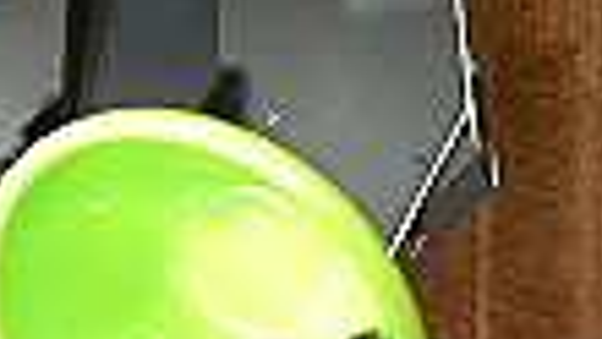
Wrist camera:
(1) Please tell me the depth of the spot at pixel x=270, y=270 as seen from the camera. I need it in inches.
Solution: 6.4 inches
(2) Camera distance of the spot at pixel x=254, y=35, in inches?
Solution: 18.3 inches
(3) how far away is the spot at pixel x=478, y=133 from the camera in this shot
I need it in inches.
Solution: 15.6 inches
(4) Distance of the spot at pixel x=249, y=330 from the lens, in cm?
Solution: 16.4 centimeters
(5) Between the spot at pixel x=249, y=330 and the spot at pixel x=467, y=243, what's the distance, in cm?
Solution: 57.1 centimeters
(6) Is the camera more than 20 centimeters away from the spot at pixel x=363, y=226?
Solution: No
